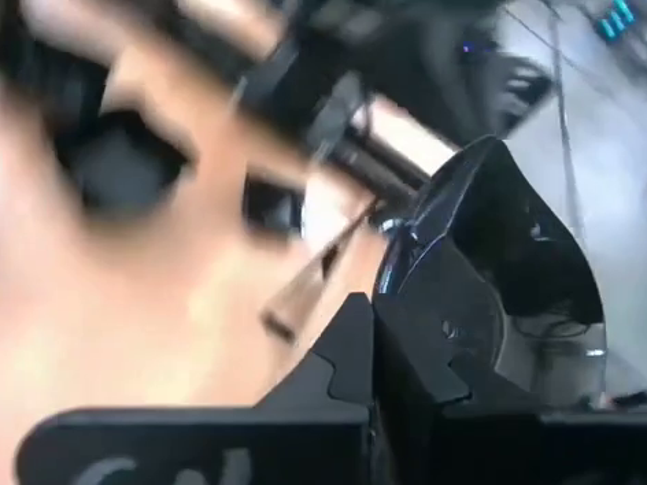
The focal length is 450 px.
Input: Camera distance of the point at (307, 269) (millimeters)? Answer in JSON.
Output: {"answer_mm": 479}
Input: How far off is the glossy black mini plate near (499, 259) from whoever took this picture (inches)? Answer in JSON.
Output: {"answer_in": 5.6}
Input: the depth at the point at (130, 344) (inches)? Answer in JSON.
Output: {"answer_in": 13.7}
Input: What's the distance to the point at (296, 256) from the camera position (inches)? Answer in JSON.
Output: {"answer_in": 19.0}
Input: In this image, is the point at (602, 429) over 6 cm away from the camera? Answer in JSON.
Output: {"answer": false}
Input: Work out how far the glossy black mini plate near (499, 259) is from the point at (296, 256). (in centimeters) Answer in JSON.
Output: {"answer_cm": 35.0}
